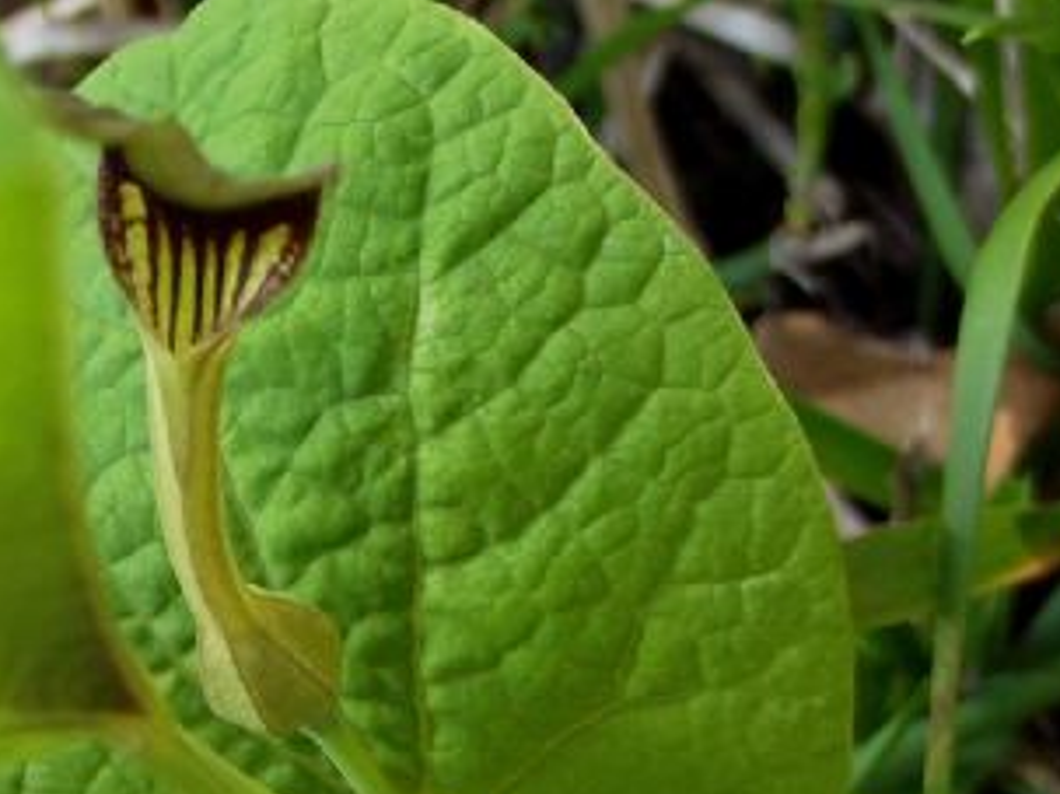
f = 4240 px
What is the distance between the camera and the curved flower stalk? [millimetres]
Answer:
The image puts the curved flower stalk at a depth of 183 millimeters.
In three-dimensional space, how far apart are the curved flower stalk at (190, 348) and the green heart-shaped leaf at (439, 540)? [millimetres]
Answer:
Going straight from the curved flower stalk at (190, 348) to the green heart-shaped leaf at (439, 540) covers 35 millimeters.
